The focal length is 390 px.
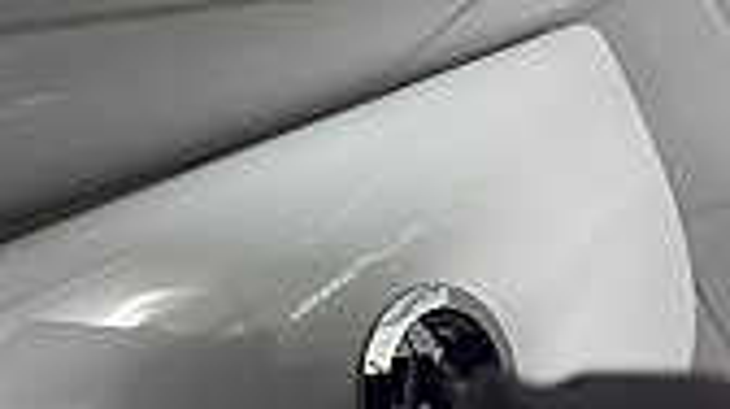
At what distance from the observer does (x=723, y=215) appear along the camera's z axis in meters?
0.256

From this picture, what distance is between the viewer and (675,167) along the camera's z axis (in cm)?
26.5

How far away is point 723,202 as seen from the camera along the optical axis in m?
0.253

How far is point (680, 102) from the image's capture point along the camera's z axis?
250mm

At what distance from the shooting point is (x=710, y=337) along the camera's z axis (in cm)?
29.5

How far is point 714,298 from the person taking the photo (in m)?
0.278

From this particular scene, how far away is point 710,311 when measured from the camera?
0.284 m

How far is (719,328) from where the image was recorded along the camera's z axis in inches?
11.19

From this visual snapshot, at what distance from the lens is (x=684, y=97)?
9.75 inches
